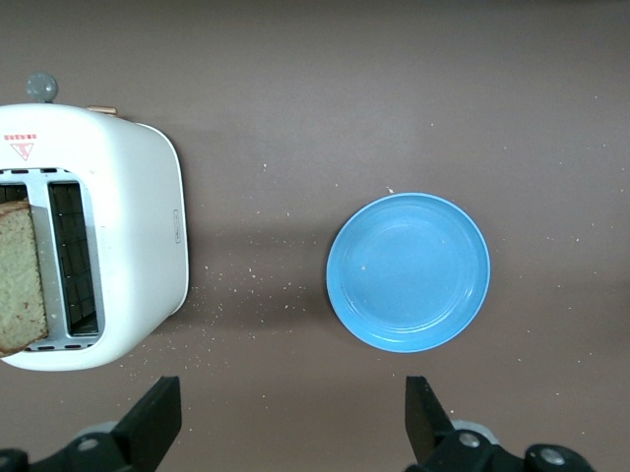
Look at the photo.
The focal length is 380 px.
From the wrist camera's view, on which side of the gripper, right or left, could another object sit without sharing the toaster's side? right
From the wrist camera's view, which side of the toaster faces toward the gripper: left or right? right
